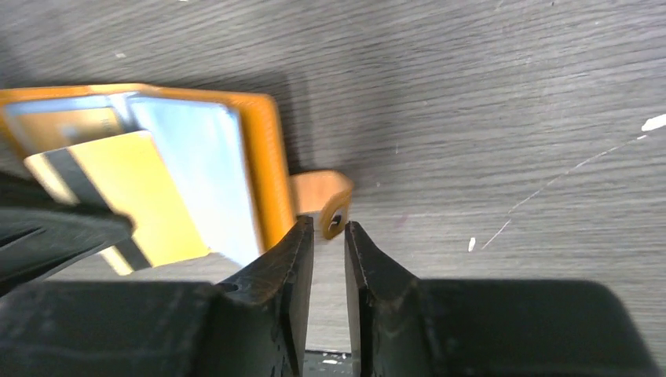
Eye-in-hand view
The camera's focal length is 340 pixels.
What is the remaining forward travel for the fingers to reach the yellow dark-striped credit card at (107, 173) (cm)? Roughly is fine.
2
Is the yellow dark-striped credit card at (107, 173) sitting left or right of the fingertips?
left
